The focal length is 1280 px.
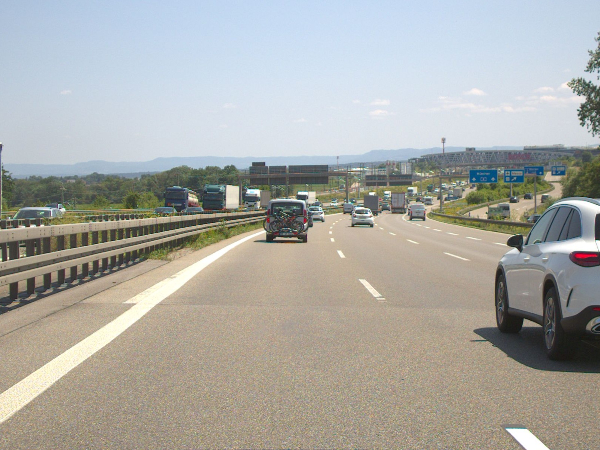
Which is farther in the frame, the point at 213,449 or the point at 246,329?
the point at 246,329

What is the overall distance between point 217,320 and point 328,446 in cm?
871

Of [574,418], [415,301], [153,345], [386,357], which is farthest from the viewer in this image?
[415,301]

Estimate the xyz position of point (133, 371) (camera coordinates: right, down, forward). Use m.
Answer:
(-1.53, 1.34, 11.85)

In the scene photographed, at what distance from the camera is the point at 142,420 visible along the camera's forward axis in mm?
8988

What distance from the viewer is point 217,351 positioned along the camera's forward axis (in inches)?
525

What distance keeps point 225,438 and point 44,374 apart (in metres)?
3.51

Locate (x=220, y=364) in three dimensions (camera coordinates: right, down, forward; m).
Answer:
(-0.75, 1.32, 12.22)

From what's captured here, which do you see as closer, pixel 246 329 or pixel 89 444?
pixel 89 444

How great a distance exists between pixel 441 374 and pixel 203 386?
233 cm

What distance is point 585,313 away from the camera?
39.1 feet

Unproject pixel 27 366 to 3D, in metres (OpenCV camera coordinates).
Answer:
(-2.53, 1.31, 11.91)

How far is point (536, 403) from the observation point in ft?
33.5

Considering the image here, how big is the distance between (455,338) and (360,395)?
15.4ft

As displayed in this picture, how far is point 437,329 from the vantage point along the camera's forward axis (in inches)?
630

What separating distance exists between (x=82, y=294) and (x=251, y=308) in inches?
136

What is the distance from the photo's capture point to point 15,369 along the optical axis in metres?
11.7

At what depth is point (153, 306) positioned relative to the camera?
18634 millimetres

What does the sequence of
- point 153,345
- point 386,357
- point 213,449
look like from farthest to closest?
1. point 153,345
2. point 386,357
3. point 213,449

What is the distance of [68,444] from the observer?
26.9 ft

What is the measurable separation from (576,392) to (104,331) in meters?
6.45

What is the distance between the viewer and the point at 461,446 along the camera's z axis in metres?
8.25
